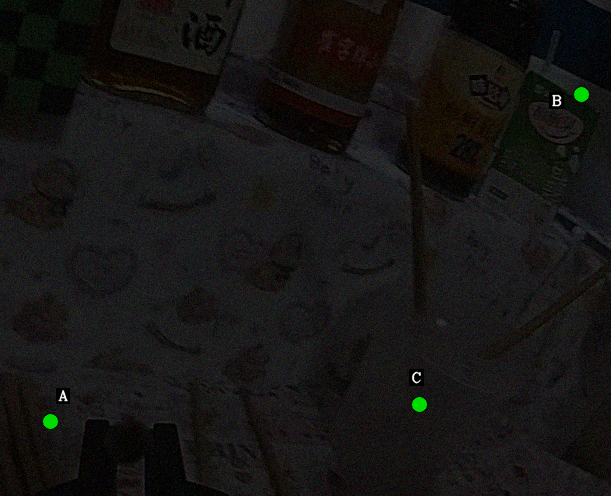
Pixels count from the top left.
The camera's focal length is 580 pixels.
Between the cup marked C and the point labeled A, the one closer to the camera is the point labeled A.
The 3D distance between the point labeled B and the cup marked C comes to 31.1 centimetres.
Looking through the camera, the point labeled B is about 44.2 centimetres away.
